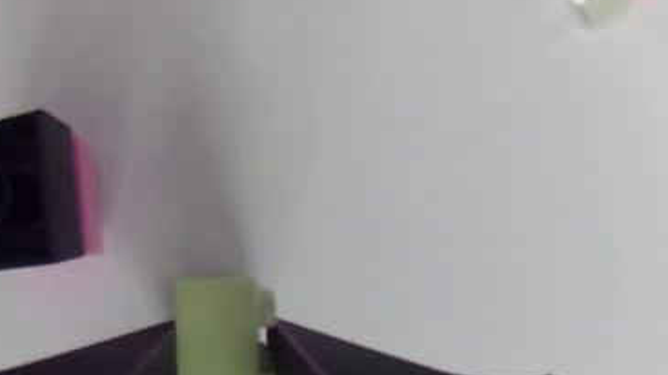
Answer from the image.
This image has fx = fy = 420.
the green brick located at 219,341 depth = 88 millimeters.
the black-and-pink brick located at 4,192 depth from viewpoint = 64 millimeters.
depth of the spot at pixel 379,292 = 134 millimeters.
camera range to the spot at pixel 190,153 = 121 millimeters.
